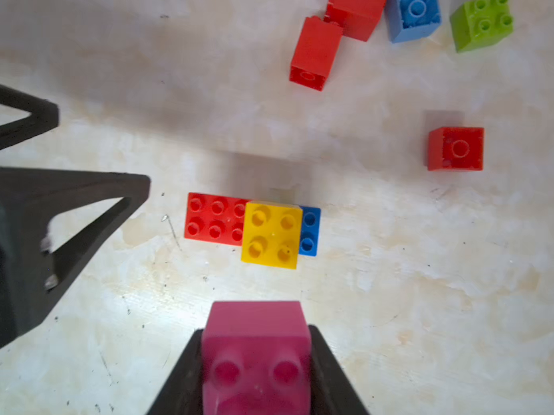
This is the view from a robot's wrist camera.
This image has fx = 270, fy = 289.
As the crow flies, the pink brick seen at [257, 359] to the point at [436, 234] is 22 centimetres.
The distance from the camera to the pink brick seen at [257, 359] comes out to 8 centimetres.
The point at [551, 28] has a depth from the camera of 24 centimetres.
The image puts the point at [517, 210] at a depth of 25 centimetres.
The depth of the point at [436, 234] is 25 centimetres.
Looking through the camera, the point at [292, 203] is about 25 centimetres away.
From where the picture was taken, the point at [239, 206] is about 19 centimetres away.
